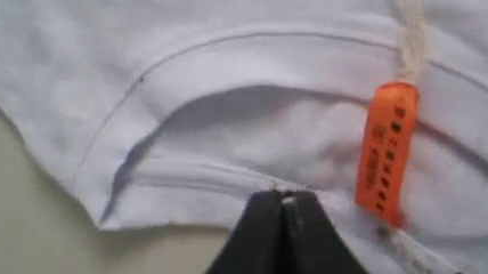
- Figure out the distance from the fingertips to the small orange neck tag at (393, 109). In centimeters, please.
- The small orange neck tag at (393, 109) is 5.6 centimeters away.
